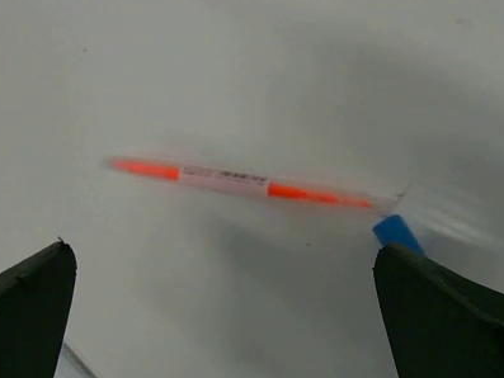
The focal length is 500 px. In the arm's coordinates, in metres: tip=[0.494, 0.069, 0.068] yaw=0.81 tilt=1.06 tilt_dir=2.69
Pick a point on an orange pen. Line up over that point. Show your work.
Orange pen: pixel (226, 182)
Where the gripper would land: (310, 251)
Error right in the image ≈ -0.040 m
Error up in the image ≈ 0.032 m
Image right, in the arm's axes = (cos(yaw), sin(yaw)) = (cos(0.81), sin(0.81)) = (0.689, 0.724)
Image up, in the arm's axes = (-sin(yaw), cos(yaw)) = (-0.724, 0.689)
Move = error right × image right + error up × image up = -0.040 × (0.689, 0.724) + 0.032 × (-0.724, 0.689) = (-0.051, -0.007) m
Goal = tip + move = (0.494, 0.069) + (-0.051, -0.007) = (0.443, 0.062) m
Distance to move = √((-0.051)² + (-0.007)²) = 0.051 m
Lined up before the move (within 0.02 m)? 0.051 ≥ 0.02, so no
